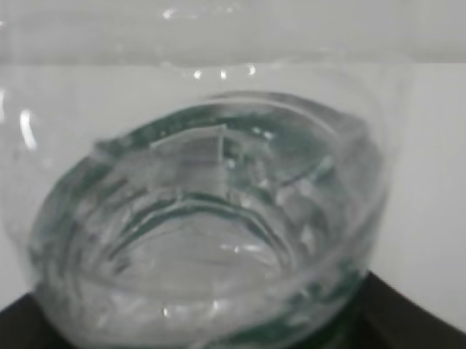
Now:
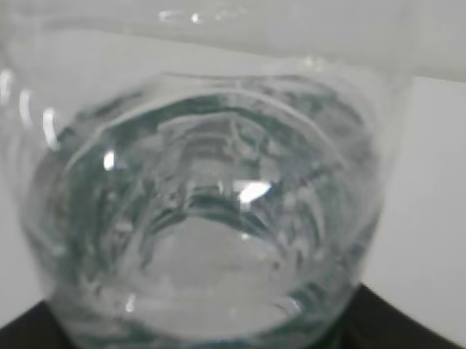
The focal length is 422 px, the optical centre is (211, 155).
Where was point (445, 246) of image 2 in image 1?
out of view
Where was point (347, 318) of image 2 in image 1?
on the gripper
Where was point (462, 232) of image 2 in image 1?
out of view
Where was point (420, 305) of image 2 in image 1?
out of view
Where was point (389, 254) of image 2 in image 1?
hidden
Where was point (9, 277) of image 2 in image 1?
out of view
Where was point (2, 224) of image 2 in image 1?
out of view
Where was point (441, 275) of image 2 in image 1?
out of view
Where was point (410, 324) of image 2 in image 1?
on the gripper
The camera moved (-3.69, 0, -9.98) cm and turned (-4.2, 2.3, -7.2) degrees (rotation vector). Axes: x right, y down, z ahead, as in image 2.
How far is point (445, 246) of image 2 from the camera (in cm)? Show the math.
In image 1: out of view, so can't triangulate
Depth by eye ≈ 23.6 cm
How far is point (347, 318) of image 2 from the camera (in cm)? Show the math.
In image 1: it moves with the camera, so can't triangulate
Depth by eye ≈ 7.6 cm
